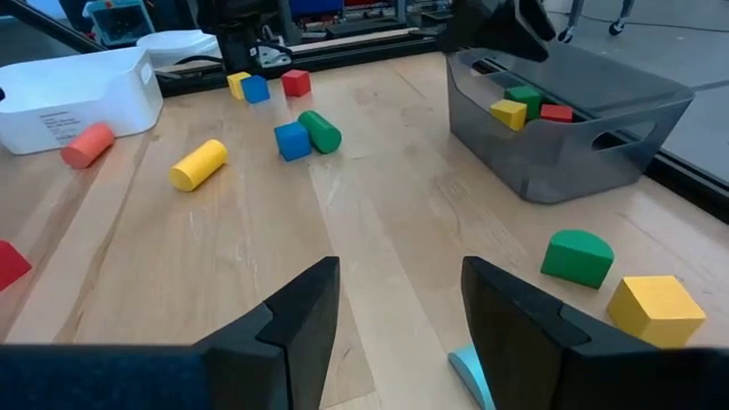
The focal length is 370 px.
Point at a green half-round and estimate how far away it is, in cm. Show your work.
Pixel: (578, 256)
Opposite edges: (571, 282), (586, 233)
Apparent size = √((586 − 571)² + (282 − 233)²) = 51 px
Actual size ≈ 3.6 cm
Depth = focal length × actual size / apparent size = 370 × 3.6 / 51 = 26.1 cm
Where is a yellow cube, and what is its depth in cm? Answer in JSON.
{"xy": [654, 308], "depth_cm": 20.3}
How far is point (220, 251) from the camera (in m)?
0.309
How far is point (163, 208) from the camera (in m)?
0.361
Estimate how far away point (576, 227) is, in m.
0.299
